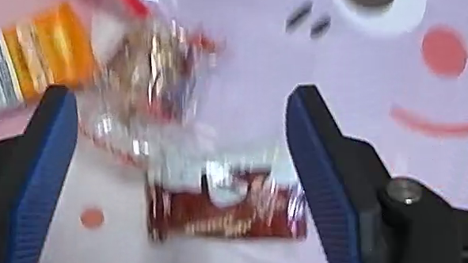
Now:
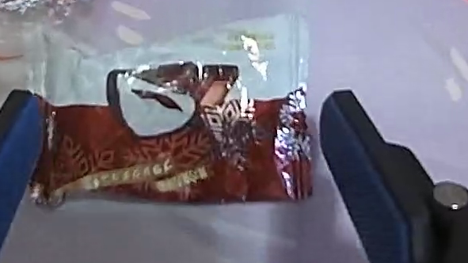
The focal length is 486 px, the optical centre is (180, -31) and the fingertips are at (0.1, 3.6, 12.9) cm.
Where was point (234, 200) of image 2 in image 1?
[265, 239]
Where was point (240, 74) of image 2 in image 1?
[272, 171]
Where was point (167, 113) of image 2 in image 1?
[232, 194]
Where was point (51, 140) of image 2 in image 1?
[167, 208]
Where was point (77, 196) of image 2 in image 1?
[180, 237]
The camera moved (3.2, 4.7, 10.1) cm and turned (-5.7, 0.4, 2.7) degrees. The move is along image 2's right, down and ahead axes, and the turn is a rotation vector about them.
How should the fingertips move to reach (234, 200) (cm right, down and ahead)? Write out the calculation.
In image 1: (265, 239)
Lens distortion: too large to triangulate
Depth by eye ≈ 11.9 cm
Right of the camera ≈ 1.4 cm
Down from the camera ≈ 6.2 cm
From the fingertips = (right, down, depth) - fingertips = (1.4, 6.2, 11.9) - (0.1, 3.6, 12.9) = (1.3, 2.6, -1.0) cm
Would the fingertips close on that exact spot? no
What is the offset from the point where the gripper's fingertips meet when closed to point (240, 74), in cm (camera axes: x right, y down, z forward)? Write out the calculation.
In image 1: (272, 171)
Lens distortion: too large to triangulate
Depth by eye ≈ 12.7 cm
Right of the camera = (x - centre x) * depth / focal length = (240 - 180) * 12.7 / 486 = 1.6 cm
Down from the camera = (y - centre y) * depth / focal length = (74 - (-31)) * 12.7 / 486 = 2.7 cm
From the fingertips = (right, down, depth) - fingertips = (1.6, 2.7, 12.7) - (0.1, 3.6, 12.9) = (1.5, -0.9, -0.2) cm
Would the fingertips close on that exact spot? yes
